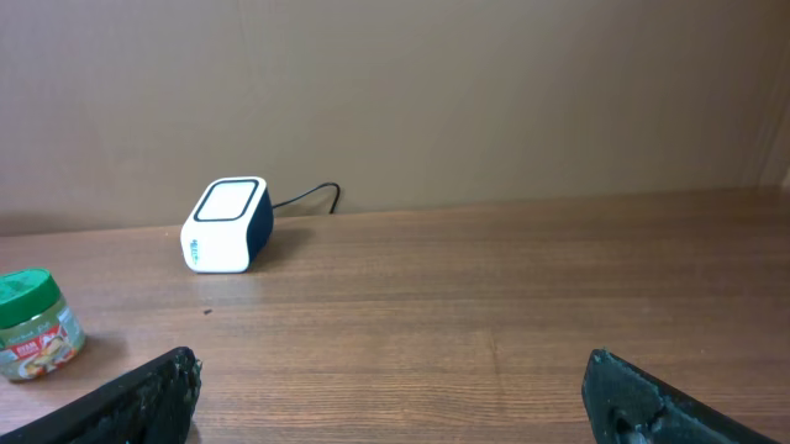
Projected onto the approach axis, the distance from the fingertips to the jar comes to 21 cm.
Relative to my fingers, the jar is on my left.
